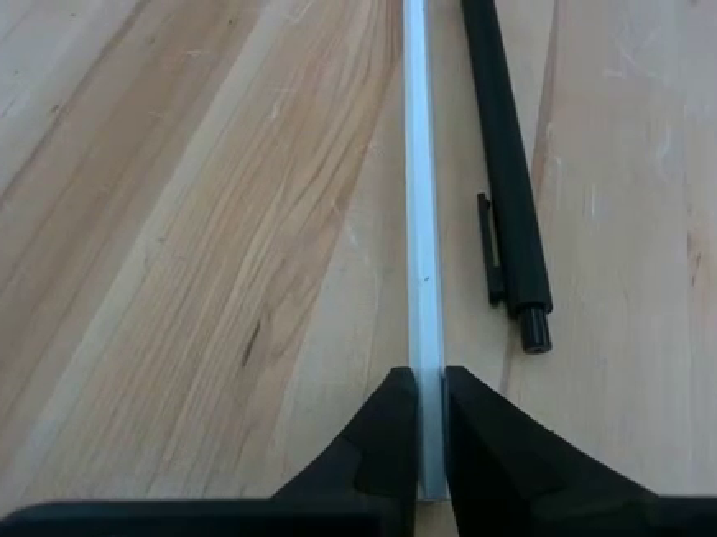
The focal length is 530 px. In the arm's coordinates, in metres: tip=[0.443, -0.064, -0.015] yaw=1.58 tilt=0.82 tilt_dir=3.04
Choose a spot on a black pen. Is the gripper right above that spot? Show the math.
Black pen: at (520, 284)
Where the gripper would land: (425, 393)
Gap right in the image ~ 0.019 m
Gap up in the image ~ 0.021 m
Image right, in the arm's axes = (cos(yaw), sin(yaw)) = (cos(1.58), sin(1.58)) = (-0.009, 1.000)
Image up, in the arm's axes = (-sin(yaw), cos(yaw)) = (-1.000, -0.009)
Move = gap right * image right + gap up * image up = 0.019 * (-0.009, 1.000) + 0.021 * (-1.000, -0.009) = (-0.021, 0.019) m
New position = tip + move = (0.443, -0.064) + (-0.021, 0.019) = (0.422, -0.045) m
Distance to move = sqrt((-0.021)**2 + 0.019**2) = 0.028 m
Lined up (within 0.02 m)? 0.028 >= 0.02, so no
